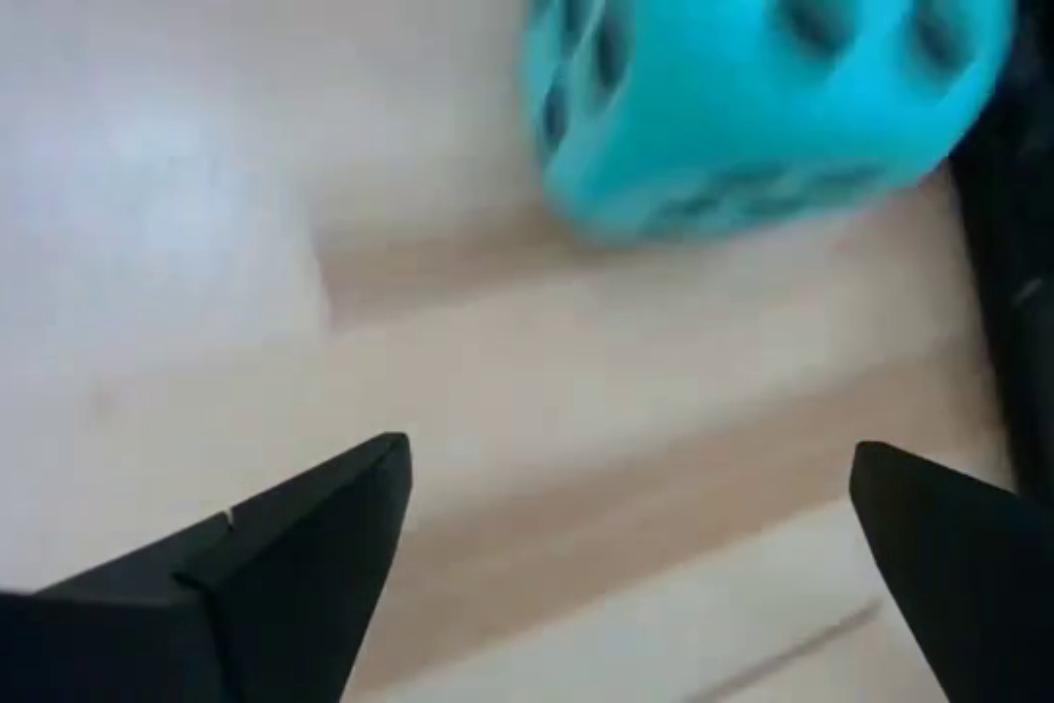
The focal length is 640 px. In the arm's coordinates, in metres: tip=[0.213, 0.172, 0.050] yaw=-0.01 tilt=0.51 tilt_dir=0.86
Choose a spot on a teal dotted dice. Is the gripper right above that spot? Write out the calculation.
Teal dotted dice: at (770, 98)
Where the gripper would land: (535, 429)
Offset right in the picture ≈ 0.017 m
Offset up in the picture ≈ 0.060 m
Picture right, in the arm's axes = (cos(yaw), sin(yaw)) = (cos(-0.01), sin(-0.01)) = (1.000, -0.010)
Picture up, in the arm's axes = (-sin(yaw), cos(yaw)) = (0.010, 1.000)
Move = offset right · picture right + offset up · picture up = 0.017 · (1.000, -0.010) + 0.060 · (0.010, 1.000) = (0.018, 0.060) m
Target = tip + move = (0.213, 0.172) + (0.018, 0.060) = (0.231, 0.232) m
Length of the move = √(0.018² + 0.060²) = 0.063 m
Lined up (within 0.02 m)? 0.063 ≥ 0.02, so no
